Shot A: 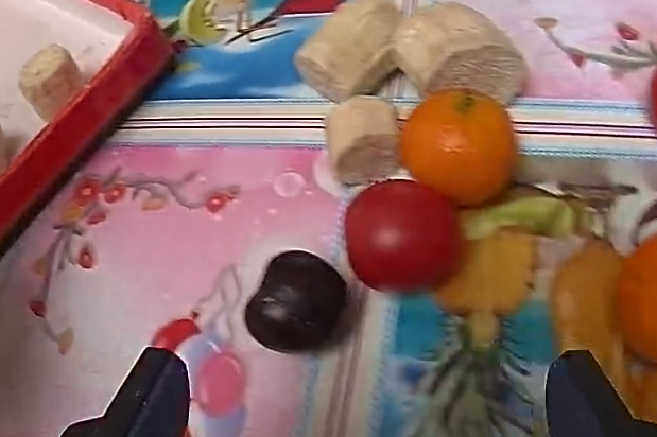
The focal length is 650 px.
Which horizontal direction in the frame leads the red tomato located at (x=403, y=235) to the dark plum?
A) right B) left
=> B
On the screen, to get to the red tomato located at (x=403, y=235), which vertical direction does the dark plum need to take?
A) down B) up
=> B
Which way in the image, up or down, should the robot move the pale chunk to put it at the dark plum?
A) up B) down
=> B
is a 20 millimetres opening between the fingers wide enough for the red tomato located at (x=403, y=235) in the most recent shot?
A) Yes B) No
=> B
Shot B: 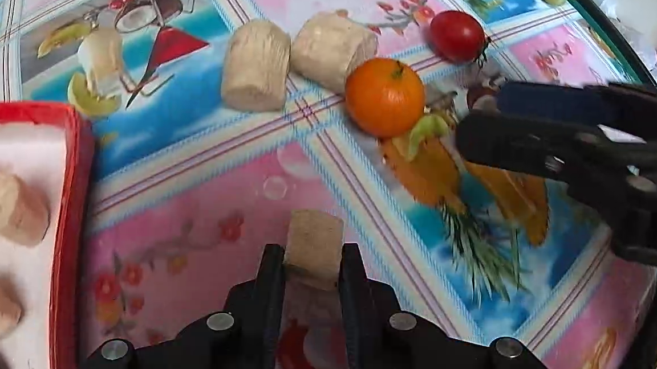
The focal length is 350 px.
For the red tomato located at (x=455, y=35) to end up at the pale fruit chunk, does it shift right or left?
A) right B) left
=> B
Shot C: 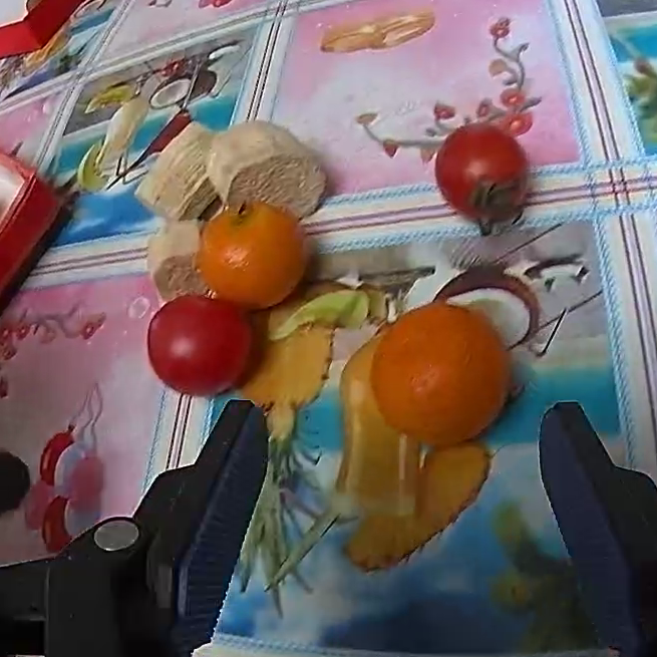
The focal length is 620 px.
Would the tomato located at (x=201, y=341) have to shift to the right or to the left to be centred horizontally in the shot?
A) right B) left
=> A
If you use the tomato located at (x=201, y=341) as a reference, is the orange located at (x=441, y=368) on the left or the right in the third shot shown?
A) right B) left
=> A
